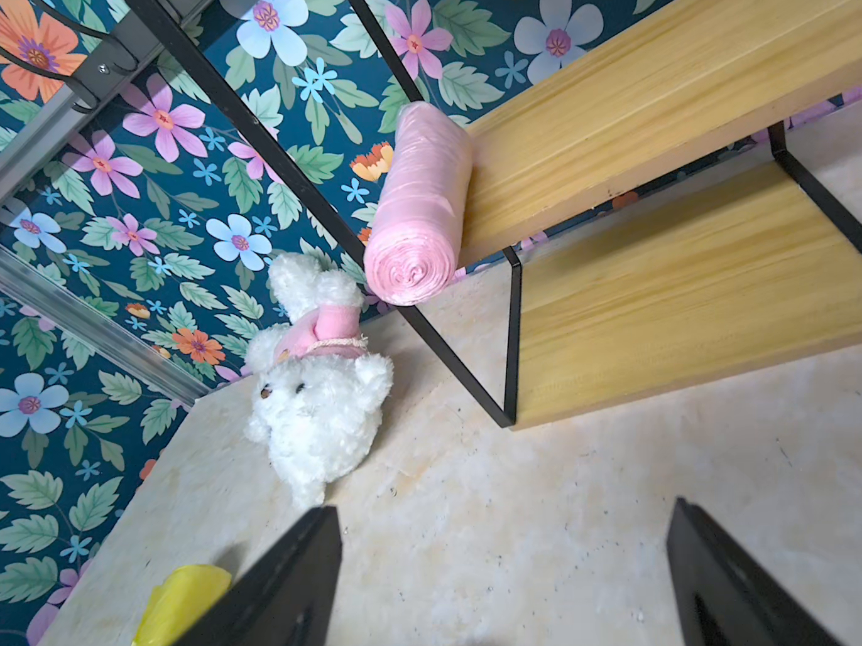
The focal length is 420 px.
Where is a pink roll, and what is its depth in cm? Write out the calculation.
Position in the image: (411, 254)
Edge pixels: (380, 197), (463, 215)
Apparent size = √((463 − 380)² + (215 − 197)²) = 85 px
Actual size ≈ 4.4 cm
Depth = focal length × actual size ÷ apparent size = 420 × 4.4 ÷ 85 = 21.7 cm
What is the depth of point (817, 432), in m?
0.247
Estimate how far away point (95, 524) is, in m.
0.652
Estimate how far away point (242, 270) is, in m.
0.644
